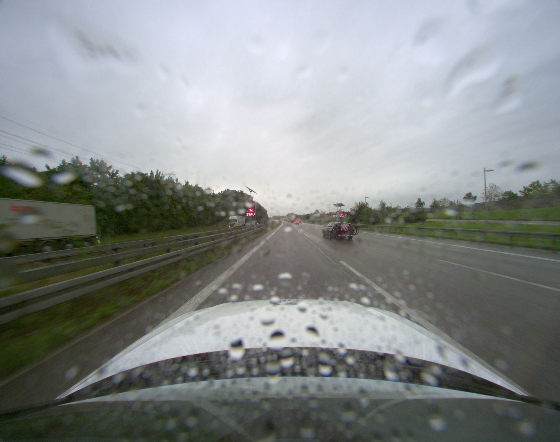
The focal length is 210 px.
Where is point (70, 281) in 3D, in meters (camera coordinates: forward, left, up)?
(3.16, 3.22, -0.92)

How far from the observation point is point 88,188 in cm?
3199

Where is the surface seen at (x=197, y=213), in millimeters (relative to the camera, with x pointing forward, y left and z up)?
(63395, 26137, 1897)

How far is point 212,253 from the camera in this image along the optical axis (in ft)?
28.3

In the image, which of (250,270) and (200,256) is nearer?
(250,270)

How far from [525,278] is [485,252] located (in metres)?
5.11

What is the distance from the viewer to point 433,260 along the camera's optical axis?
7805 mm

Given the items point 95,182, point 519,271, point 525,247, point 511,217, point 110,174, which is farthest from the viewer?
point 110,174

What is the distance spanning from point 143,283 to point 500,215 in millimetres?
50413

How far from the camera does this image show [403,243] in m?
13.5

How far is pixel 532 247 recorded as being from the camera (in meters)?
10.8

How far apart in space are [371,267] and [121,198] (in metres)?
44.6

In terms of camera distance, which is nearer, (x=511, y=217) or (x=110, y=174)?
(x=511, y=217)

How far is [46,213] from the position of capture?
14220mm

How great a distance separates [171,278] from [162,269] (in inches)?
22.9

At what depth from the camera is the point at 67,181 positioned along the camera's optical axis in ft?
118

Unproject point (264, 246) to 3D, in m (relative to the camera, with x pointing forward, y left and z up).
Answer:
(13.19, 1.23, -1.66)

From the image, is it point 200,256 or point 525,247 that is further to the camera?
point 525,247

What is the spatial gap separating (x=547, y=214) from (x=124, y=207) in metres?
63.3

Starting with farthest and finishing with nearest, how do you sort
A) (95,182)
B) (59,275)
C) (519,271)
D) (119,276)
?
(95,182) > (519,271) > (119,276) > (59,275)

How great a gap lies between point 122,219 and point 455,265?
137 feet

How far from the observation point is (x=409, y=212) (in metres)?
32.9

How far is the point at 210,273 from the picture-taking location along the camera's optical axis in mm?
6370
